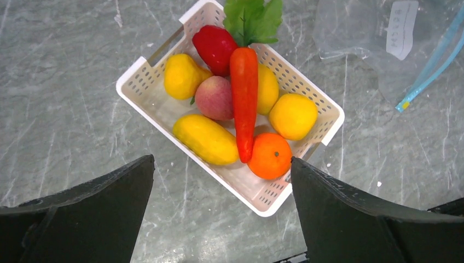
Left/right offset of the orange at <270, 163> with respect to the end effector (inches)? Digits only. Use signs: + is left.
-2.5
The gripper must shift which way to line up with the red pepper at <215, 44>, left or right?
left
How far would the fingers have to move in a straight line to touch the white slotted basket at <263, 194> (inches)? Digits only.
10.5
